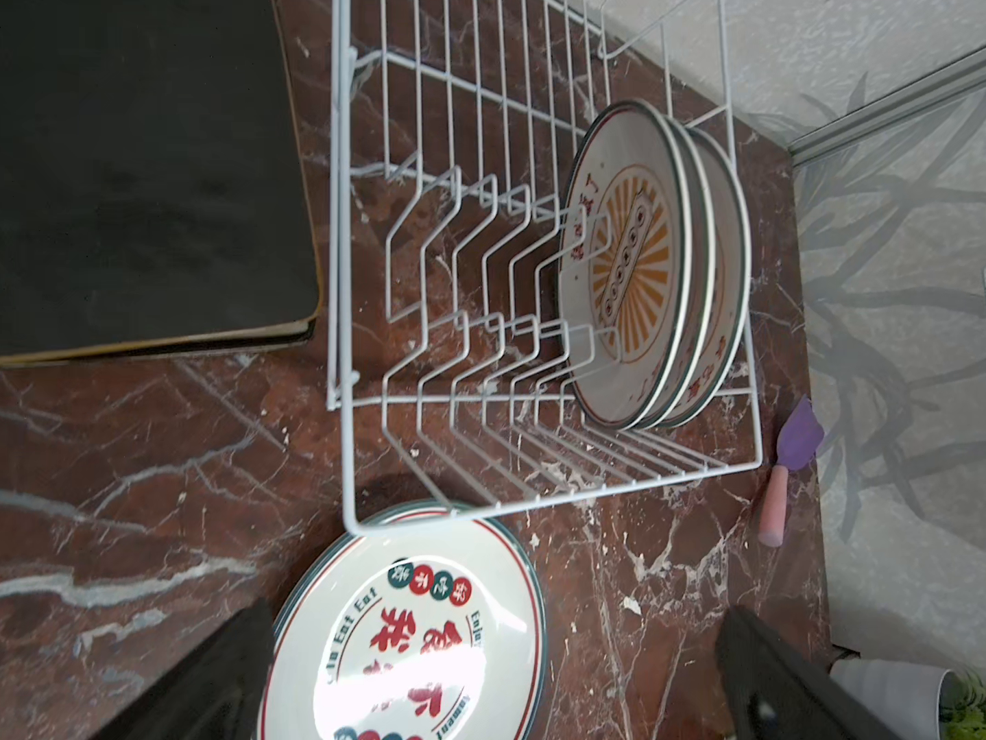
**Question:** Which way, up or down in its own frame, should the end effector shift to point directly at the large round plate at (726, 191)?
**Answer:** up

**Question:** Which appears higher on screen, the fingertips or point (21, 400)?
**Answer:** point (21, 400)

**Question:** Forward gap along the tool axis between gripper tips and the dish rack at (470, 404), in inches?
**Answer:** approx. 9.8 inches

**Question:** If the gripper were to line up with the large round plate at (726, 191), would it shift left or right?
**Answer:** right

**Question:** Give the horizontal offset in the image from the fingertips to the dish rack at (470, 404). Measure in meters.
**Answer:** left: 0.014 meters

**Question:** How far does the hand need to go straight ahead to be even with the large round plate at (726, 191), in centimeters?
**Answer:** approx. 21.0 centimeters

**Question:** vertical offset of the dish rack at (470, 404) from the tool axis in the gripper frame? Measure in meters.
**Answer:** down: 0.096 meters

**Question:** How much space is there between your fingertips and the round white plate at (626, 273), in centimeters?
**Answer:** approx. 26.2 centimeters

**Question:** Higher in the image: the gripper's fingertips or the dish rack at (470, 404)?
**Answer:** the dish rack at (470, 404)

